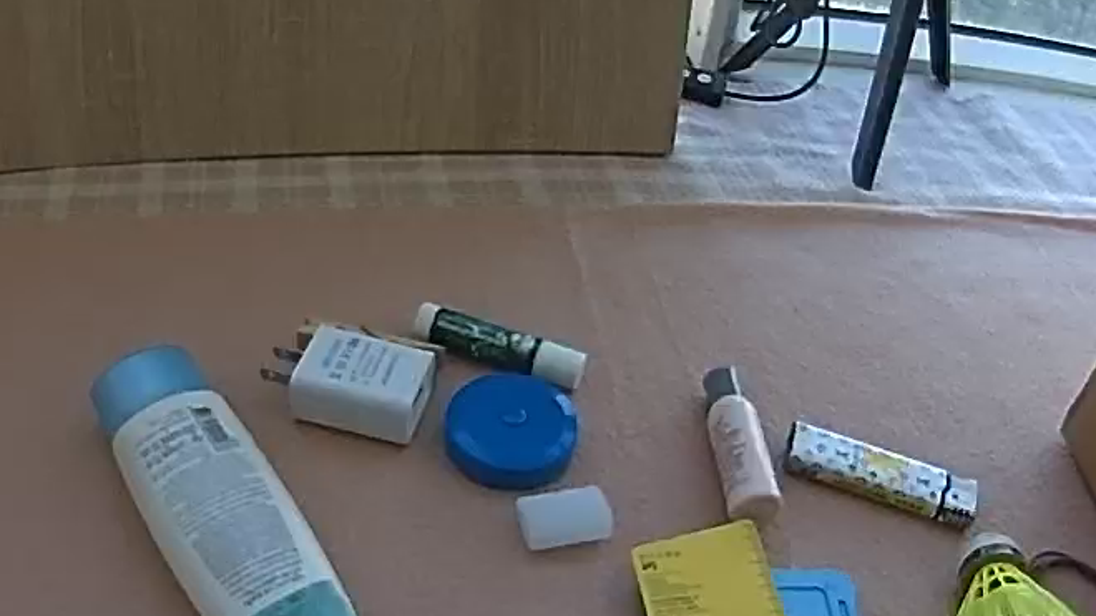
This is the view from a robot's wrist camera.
width of the round blue disc near (x=507, y=422) (inches) = 2.0
range the round blue disc near (x=507, y=422) to the white lotion bottle near (x=221, y=513) (inches) = 4.5
the round blue disc near (x=507, y=422) or the white lotion bottle near (x=221, y=513) farther away = round blue disc
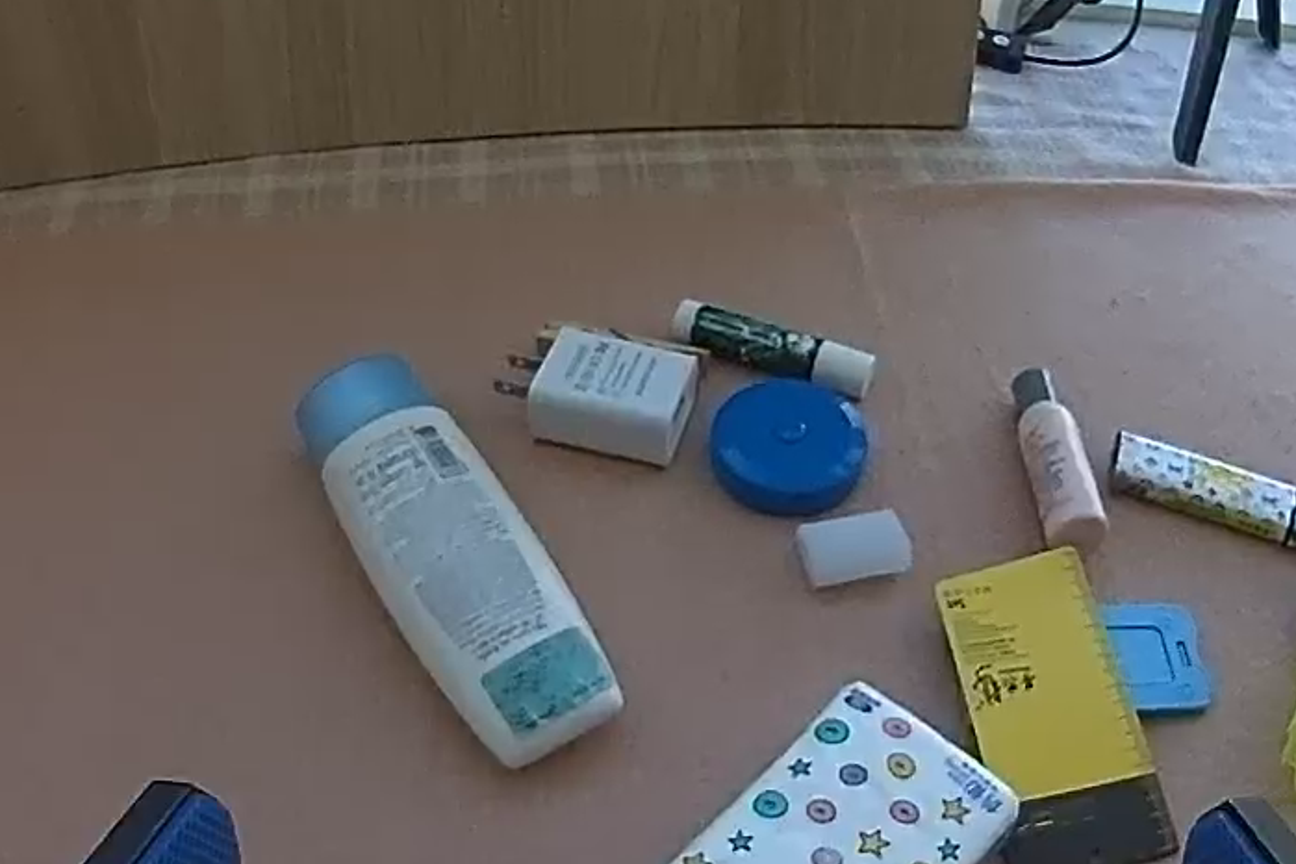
width of the white lotion bottle near (x=444, y=544) (inches) = 1.8
range the white lotion bottle near (x=444, y=544) to the round blue disc near (x=783, y=444) (inches) = 4.4
the white lotion bottle near (x=444, y=544) or the round blue disc near (x=783, y=444) farther away = round blue disc
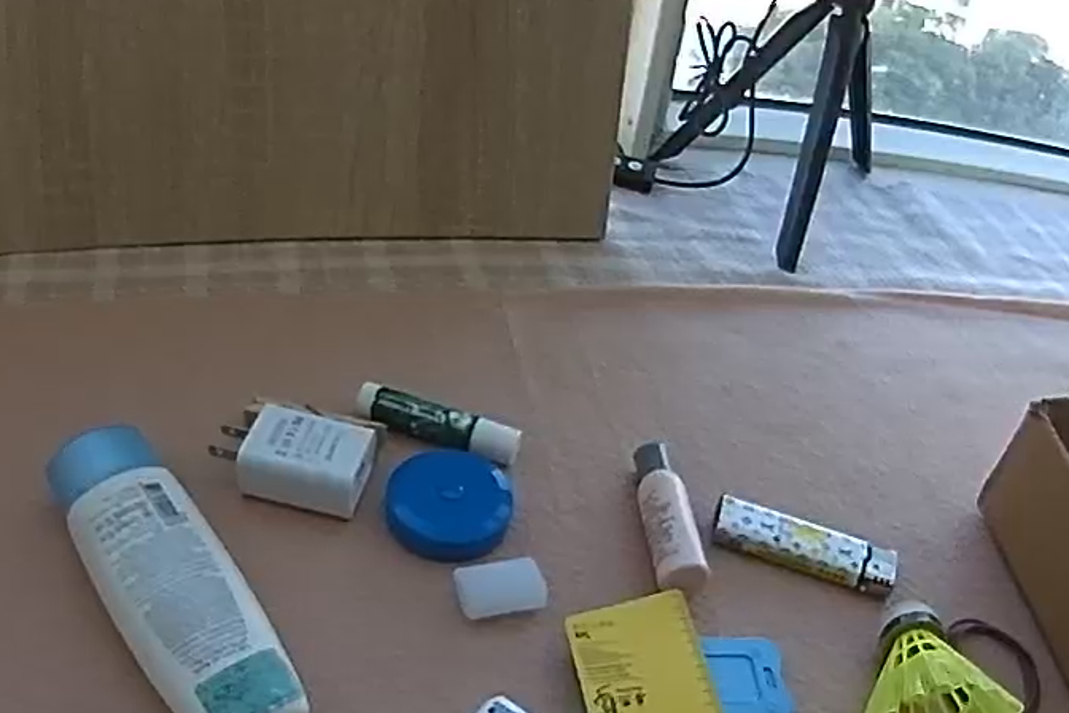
range the white lotion bottle near (x=156, y=562) to the yellow ruler card near (x=643, y=677) (inches) = 6.8
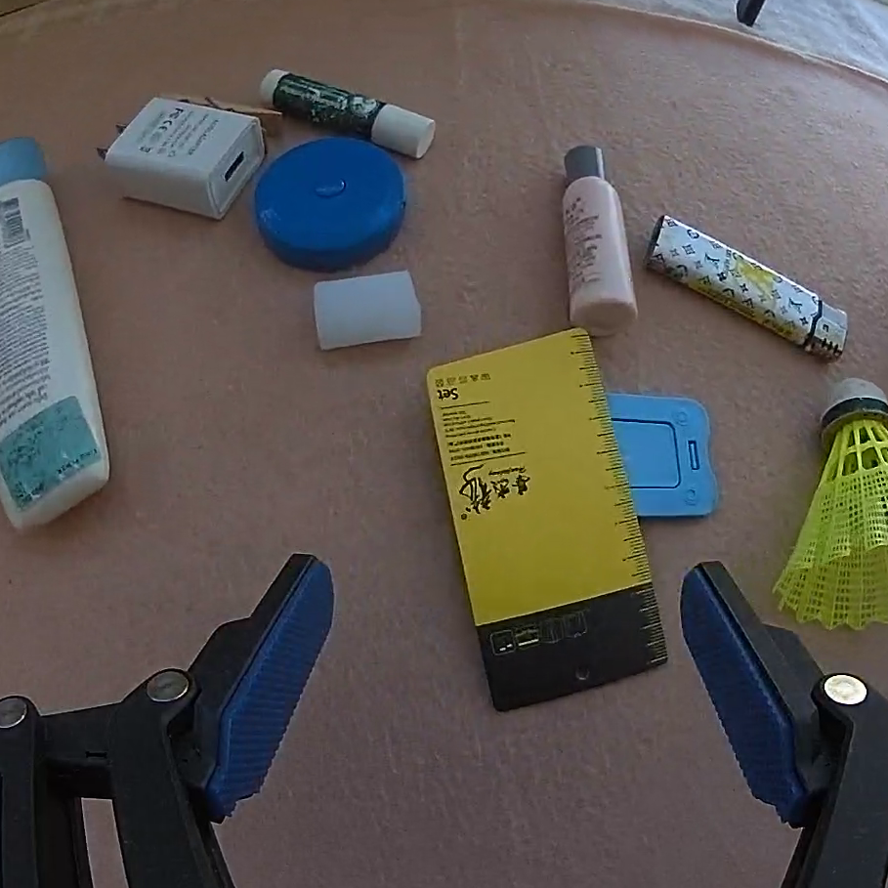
range the round blue disc near (x=333, y=197) to the white bottle near (x=593, y=215) (inches) = 3.2
